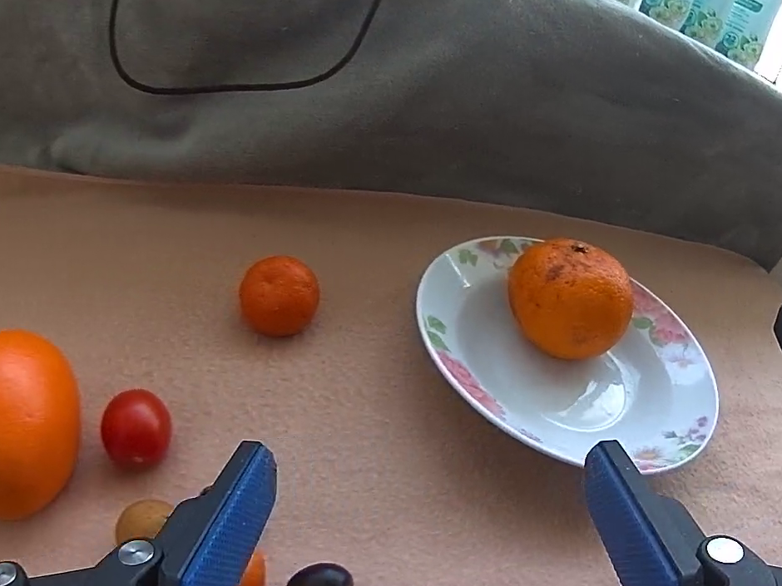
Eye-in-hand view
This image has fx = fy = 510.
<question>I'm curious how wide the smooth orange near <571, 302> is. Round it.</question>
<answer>0.07m</answer>
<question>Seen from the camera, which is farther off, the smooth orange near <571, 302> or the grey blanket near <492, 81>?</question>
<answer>the grey blanket</answer>
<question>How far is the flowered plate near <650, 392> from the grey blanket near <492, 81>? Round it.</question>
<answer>0.21m</answer>
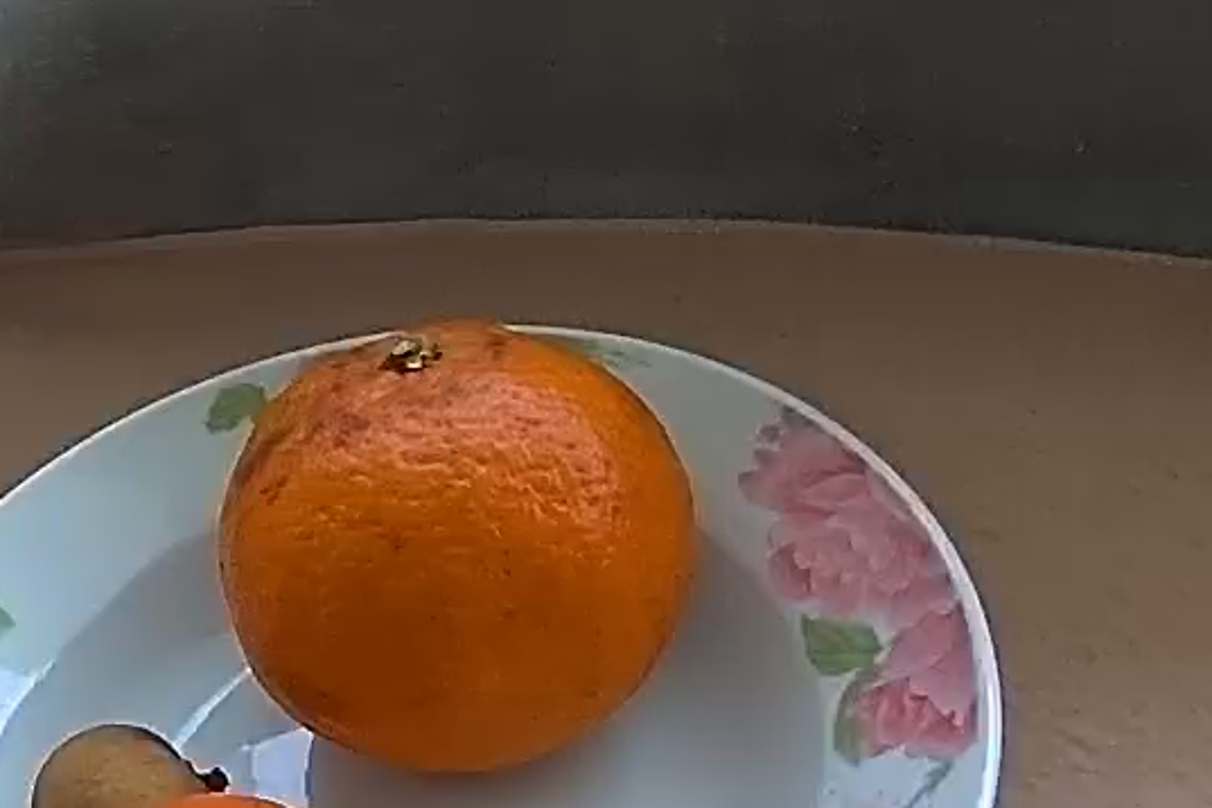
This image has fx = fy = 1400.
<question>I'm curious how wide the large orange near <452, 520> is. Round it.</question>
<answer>0.07m</answer>
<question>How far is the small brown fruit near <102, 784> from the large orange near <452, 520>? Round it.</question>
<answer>0.07m</answer>
